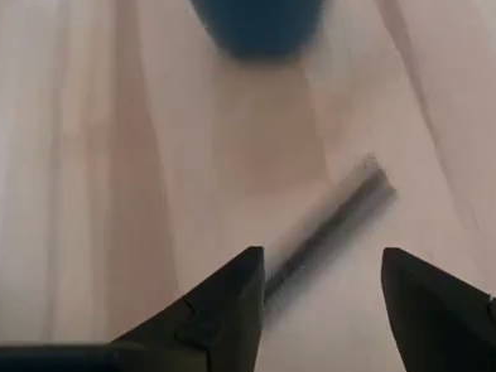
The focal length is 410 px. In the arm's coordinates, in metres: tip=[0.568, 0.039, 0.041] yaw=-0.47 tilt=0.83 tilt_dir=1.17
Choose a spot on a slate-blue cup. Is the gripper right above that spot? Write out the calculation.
Slate-blue cup: pixel (258, 4)
Going straight down, the gripper lands at: (327, 303)
Gap right in the image ≈ -0.022 m
Gap up in the image ≈ 0.111 m
Image right, in the arm's axes = (cos(yaw), sin(yaw)) = (cos(-0.47), sin(-0.47)) = (0.892, -0.453)
Image up, in the arm's axes = (-sin(yaw), cos(yaw)) = (0.453, 0.892)
Move = gap right × image right + gap up × image up = -0.022 × (0.892, -0.453) + 0.111 × (0.453, 0.892) = (0.031, 0.109) m
Goal = tip + move = (0.568, 0.039) + (0.031, 0.109) = (0.599, 0.148) m
Distance to move = √(0.031² + 0.109²) = 0.113 m
Lined up (within 0.02 m)? 0.113 ≥ 0.02, so no
